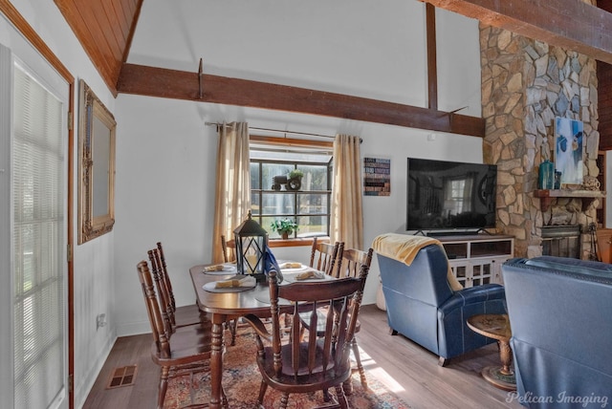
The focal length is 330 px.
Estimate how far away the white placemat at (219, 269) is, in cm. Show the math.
Edge pixels: (203, 269), (236, 269)
Physical size ≈ 28.6 cm
Size in the image = 236 - 203 = 33 px
Distance = focal length * physical size / size in the image = 330 * 28.6 / 33 = 286.0 cm
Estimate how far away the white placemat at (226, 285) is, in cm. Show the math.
Edge pixels: (202, 287), (257, 282)
Physical size ≈ 36.2 cm
Size in the image = sqrt((257 - 202)^2 + (287 - 282)^2) = 55 px
Distance = focal length * physical size / size in the image = 330 * 36.2 / 55 = 217.2 cm
